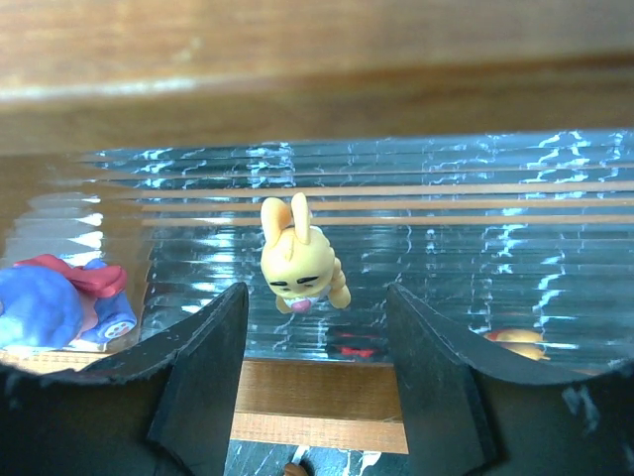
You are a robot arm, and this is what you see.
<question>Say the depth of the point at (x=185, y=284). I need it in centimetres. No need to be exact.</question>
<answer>Approximately 20 cm.</answer>
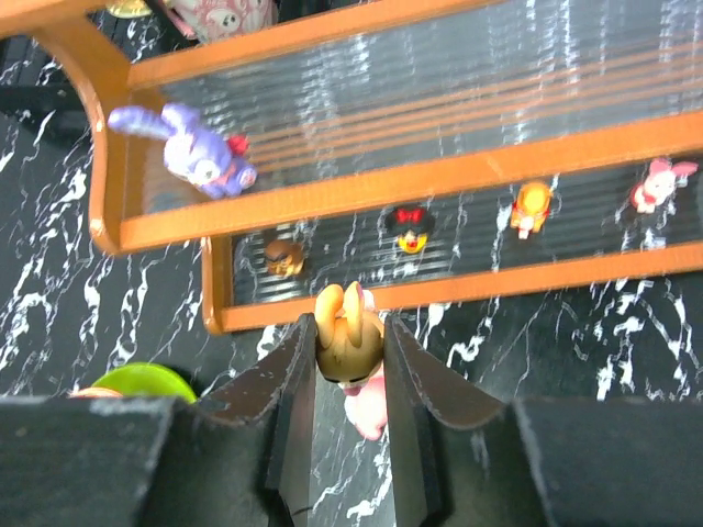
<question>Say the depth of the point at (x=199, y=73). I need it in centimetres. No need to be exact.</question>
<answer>Approximately 30 cm.</answer>
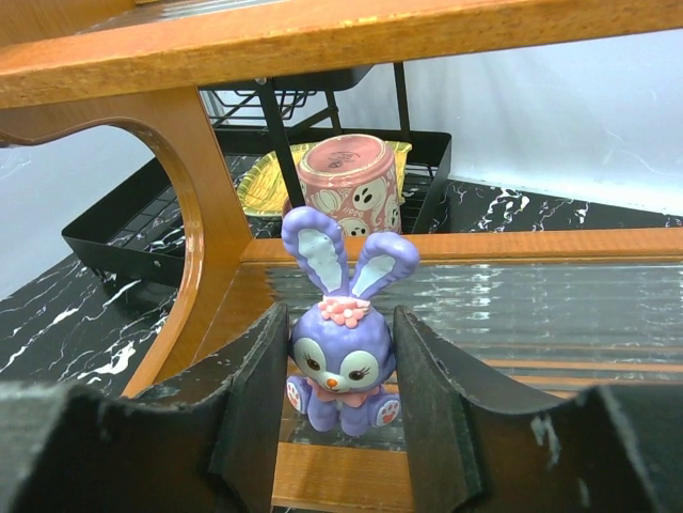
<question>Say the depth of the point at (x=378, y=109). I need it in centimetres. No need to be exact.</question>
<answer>Approximately 57 cm.</answer>
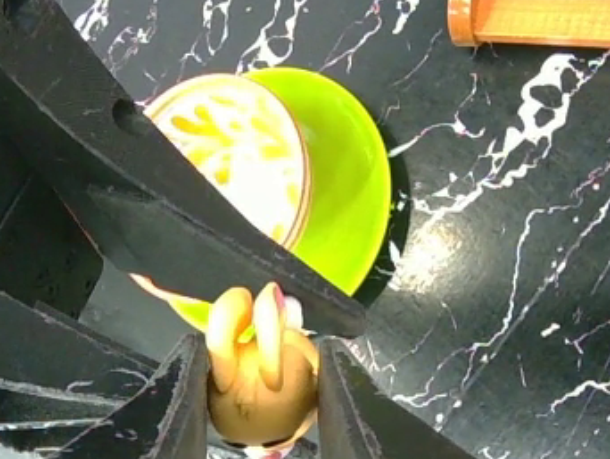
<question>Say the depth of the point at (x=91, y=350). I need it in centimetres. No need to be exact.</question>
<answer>Approximately 14 cm.</answer>
